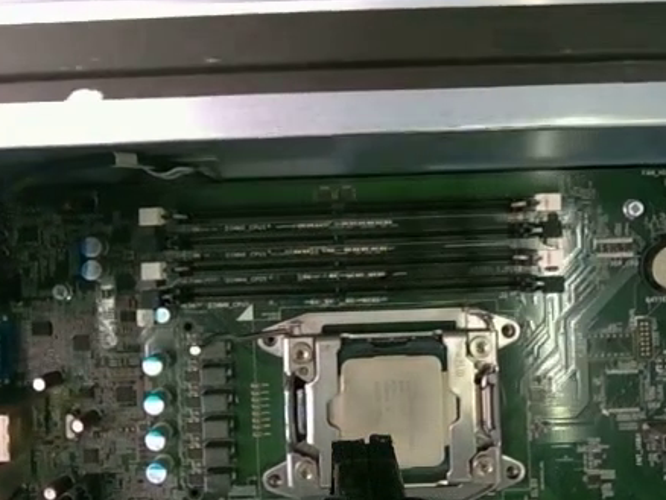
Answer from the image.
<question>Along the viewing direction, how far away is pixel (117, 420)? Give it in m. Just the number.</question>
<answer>0.239</answer>
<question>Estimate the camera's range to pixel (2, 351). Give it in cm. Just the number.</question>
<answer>23.4</answer>
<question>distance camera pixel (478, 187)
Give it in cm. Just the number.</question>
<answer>23.7</answer>
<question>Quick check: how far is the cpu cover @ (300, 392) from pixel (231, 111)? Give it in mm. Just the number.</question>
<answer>165</answer>
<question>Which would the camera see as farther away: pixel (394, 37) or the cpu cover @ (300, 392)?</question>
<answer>cpu cover @ (300, 392)</answer>
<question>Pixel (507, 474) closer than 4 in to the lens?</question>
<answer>no</answer>
